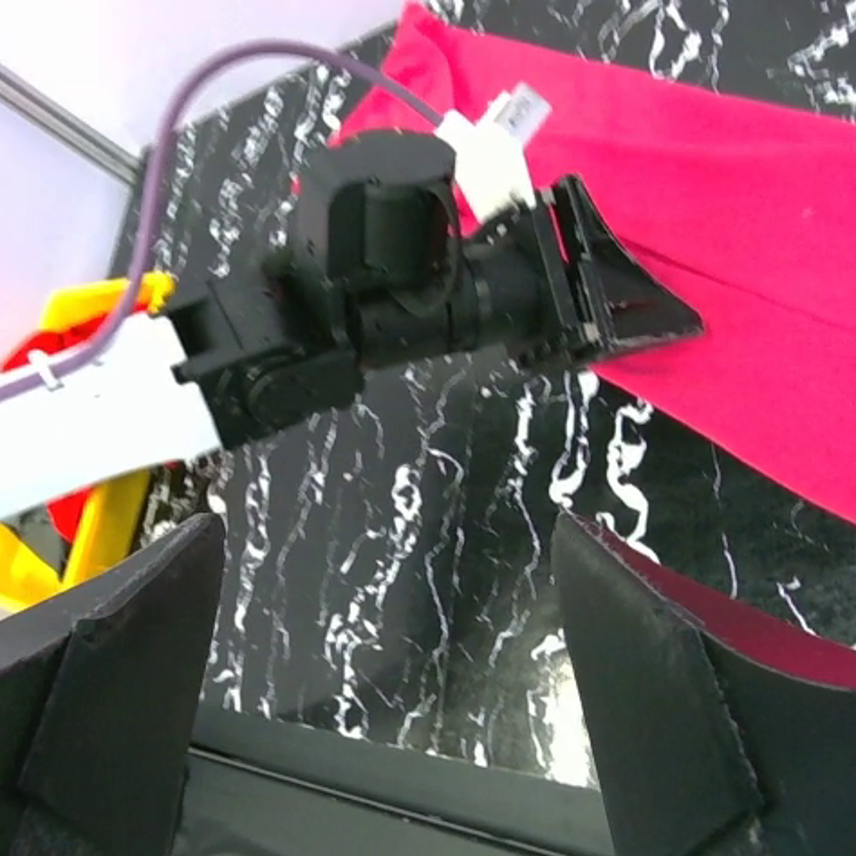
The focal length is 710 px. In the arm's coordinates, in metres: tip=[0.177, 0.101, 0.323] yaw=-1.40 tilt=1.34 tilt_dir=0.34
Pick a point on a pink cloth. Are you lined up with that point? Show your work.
Pink cloth: pixel (809, 230)
Where the gripper would land if it went straight down: (727, 661)
Error right in the image ≈ 0.095 m
Error up in the image ≈ 0.242 m
Image right, in the arm's axes = (cos(yaw), sin(yaw)) = (cos(-1.40), sin(-1.40)) = (0.170, -0.985)
Image up, in the arm's axes = (-sin(yaw), cos(yaw)) = (0.985, 0.170)
Move = error right × image right + error up × image up = 0.095 × (0.170, -0.985) + 0.242 × (0.985, 0.170) = (0.255, -0.052) m
Goal = tip + move = (0.177, 0.101) + (0.255, -0.052) = (0.432, 0.049) m
Length of the move = √(0.255² + (-0.052)²) = 0.260 m
Lined up (within 0.02 m)? 0.260 ≥ 0.02, so no
